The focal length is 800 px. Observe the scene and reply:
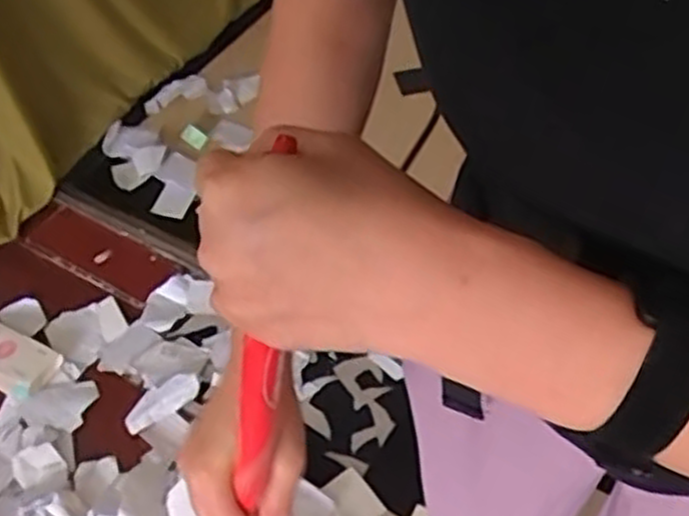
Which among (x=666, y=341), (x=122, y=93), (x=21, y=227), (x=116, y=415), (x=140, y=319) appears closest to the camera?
(x=666, y=341)

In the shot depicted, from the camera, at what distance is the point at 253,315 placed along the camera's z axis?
290 millimetres

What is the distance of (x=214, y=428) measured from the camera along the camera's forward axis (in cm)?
48.7

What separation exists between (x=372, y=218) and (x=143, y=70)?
74.30 inches

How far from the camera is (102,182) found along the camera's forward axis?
1.88 m

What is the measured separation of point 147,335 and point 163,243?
253 mm

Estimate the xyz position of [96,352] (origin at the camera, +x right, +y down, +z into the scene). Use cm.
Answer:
(-48.6, 18.5, 157.1)

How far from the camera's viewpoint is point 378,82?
521 mm

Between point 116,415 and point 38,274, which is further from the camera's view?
point 38,274

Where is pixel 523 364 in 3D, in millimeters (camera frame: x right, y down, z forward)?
(58, 35, 260)

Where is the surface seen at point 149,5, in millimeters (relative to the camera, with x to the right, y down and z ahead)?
(-466, -605, 1915)

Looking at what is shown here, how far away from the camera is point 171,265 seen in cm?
172.6

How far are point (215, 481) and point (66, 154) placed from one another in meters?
1.55

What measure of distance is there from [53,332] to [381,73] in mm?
1267

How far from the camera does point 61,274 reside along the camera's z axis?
1.71 meters

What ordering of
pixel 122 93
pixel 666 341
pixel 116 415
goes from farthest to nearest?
pixel 122 93, pixel 116 415, pixel 666 341

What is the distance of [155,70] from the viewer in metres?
2.04

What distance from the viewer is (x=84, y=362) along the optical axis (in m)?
1.55

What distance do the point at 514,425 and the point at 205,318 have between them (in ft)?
3.71

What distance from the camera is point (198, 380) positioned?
1.49 metres

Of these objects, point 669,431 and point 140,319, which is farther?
point 140,319

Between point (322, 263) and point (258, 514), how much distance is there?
0.893 feet

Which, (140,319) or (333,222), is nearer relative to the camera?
(333,222)
